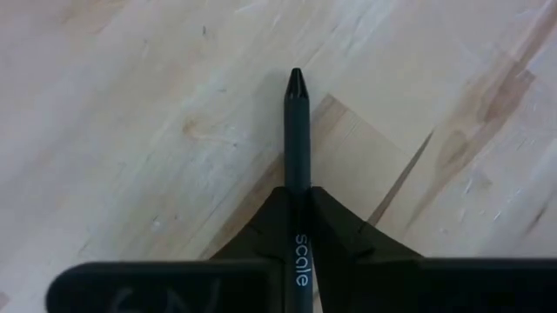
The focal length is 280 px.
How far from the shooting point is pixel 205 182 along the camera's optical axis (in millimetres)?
90

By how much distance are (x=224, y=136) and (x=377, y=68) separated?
0.055 m

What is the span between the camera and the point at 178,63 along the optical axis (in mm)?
93

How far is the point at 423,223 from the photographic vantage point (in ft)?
0.296

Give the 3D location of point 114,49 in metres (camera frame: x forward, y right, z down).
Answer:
(0.092, -0.053, -0.035)

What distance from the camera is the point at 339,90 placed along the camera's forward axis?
0.093 meters

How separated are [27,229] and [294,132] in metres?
0.088

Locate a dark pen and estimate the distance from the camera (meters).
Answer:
(296, 130), 0.088 meters

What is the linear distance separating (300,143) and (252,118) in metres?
0.018

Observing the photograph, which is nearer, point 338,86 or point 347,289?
point 347,289

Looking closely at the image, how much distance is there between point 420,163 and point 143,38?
0.100 m

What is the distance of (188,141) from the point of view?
0.091 m

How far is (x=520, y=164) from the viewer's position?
0.094 meters

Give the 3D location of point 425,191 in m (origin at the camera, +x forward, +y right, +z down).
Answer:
(0.091, 0.048, 0.012)

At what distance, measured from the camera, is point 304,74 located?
0.305 feet

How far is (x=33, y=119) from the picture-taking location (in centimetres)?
9.0

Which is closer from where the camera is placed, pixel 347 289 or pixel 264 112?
pixel 347 289
